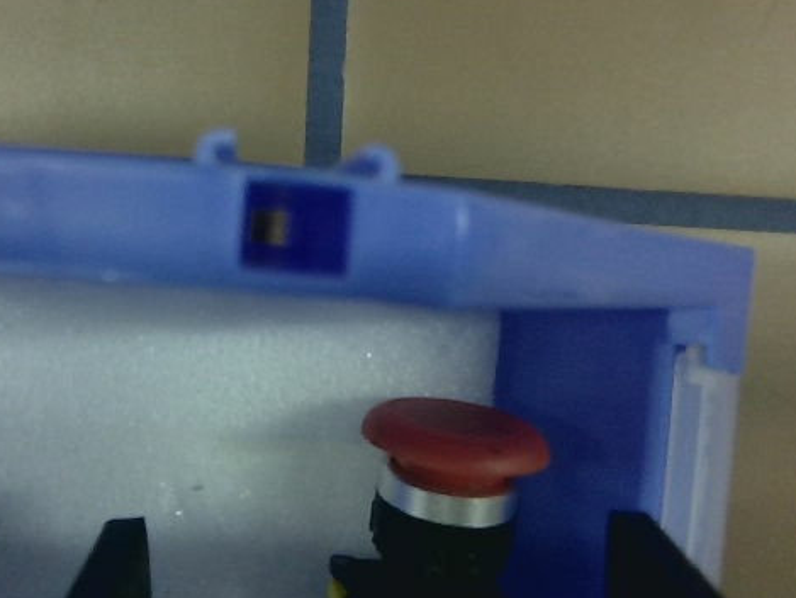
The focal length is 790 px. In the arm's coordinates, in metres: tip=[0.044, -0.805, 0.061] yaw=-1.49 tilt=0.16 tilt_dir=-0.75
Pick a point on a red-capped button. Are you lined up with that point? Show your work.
Red-capped button: at (455, 481)
Where the gripper would land: (360, 517)
Offset right in the image ≈ 0.016 m
Offset up in the image ≈ 0.012 m
Image right, in the arm's axes = (cos(yaw), sin(yaw)) = (cos(-1.49), sin(-1.49)) = (0.081, -0.997)
Image up, in the arm's axes = (-sin(yaw), cos(yaw)) = (0.997, 0.081)
Move = offset right · image right + offset up · image up = 0.016 · (0.081, -0.997) + 0.012 · (0.997, 0.081) = (0.013, -0.015) m
Goal = tip + move = (0.044, -0.805) + (0.013, -0.015) = (0.057, -0.820) m
Length of the move = √(0.013² + (-0.015)²) = 0.01985 m
Lined up (within 0.02 m)? 0.01985 < 0.02, so yes
